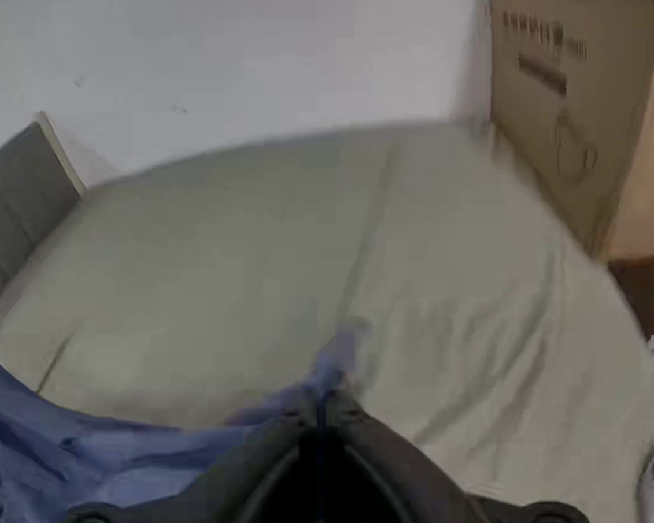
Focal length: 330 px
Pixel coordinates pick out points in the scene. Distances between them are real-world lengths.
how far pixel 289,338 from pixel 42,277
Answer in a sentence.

The actual distance between pixel 289,338 and pixel 42,277 is close to 786 mm.

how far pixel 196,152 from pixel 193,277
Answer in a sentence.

The actual distance between pixel 196,152 and pixel 193,277 is close to 618 mm.

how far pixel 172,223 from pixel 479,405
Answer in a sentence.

The actual distance between pixel 172,223 and pixel 479,405 is close to 706 mm.

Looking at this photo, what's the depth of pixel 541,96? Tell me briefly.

Pixel 541,96 lies at roughly 503 mm from the camera.

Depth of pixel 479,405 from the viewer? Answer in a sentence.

The distance between the camera and pixel 479,405 comes out to 312 mm.

